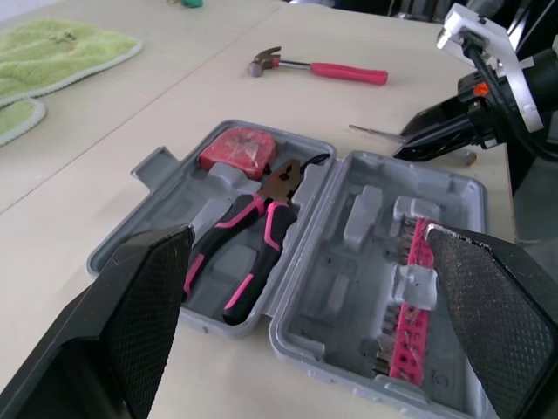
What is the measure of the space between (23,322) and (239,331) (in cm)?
13.5

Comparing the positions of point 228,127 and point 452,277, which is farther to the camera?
point 228,127

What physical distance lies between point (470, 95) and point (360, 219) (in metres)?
0.141

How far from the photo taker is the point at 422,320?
0.660ft

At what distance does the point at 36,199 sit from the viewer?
284mm

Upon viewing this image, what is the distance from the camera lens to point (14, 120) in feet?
1.173

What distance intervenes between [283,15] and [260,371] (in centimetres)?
62.9

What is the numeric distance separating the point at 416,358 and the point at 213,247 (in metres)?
0.143

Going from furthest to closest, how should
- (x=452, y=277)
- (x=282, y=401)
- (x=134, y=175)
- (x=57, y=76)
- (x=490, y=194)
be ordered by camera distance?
(x=57, y=76), (x=490, y=194), (x=134, y=175), (x=282, y=401), (x=452, y=277)

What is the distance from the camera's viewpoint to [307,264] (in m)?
0.225

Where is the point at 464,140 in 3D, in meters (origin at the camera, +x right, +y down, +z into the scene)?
(0.163, -0.058, 0.300)

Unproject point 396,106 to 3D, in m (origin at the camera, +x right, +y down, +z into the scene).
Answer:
(0.140, -0.121, 0.411)

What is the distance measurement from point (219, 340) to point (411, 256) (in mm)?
138

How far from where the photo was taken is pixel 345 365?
19.5cm

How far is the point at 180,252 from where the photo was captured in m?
0.090

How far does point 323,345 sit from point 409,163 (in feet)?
0.594

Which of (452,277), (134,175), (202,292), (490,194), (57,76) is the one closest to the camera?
(452,277)

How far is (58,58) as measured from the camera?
44.5cm

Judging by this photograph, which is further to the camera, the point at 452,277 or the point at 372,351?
the point at 372,351

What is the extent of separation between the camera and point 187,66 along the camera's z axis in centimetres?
47.2

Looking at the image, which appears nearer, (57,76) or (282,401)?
(282,401)

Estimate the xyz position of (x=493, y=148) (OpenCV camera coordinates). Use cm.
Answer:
(22.4, -6.1, 35.7)

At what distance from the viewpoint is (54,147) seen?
13.27 inches
